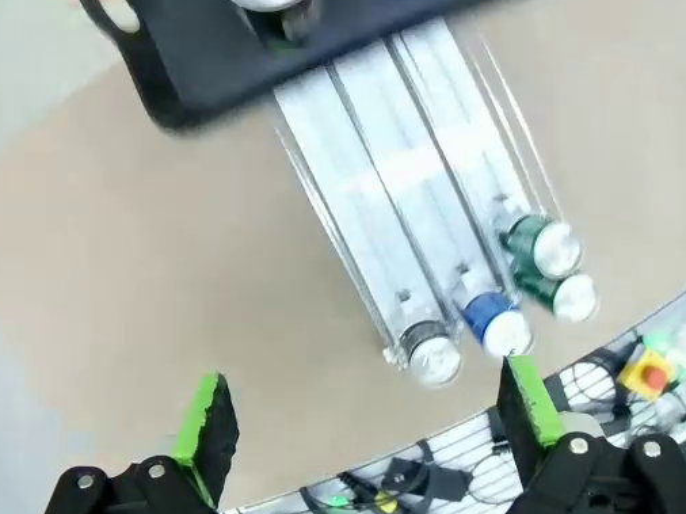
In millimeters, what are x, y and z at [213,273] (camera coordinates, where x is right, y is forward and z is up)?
(-152, 566, -20)

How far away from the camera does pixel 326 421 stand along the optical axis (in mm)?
605

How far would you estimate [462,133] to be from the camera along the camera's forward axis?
1.757ft

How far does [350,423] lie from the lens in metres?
0.606

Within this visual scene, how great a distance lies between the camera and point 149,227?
555 mm

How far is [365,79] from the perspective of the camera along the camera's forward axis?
52.2cm

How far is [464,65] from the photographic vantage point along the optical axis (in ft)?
1.709

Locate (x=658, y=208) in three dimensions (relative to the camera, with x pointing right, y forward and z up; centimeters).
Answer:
(42.0, 55.9, 6.2)

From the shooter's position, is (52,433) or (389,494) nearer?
(389,494)

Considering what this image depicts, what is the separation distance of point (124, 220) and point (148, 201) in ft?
0.133

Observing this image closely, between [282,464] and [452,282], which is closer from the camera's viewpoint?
[452,282]

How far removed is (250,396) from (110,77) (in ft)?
1.416

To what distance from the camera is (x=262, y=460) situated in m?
0.615

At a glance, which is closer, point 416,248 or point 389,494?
point 416,248

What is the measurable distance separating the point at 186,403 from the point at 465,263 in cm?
39.3

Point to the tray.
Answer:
(193, 33)

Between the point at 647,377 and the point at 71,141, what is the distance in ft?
2.944

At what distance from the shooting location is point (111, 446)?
0.612 metres
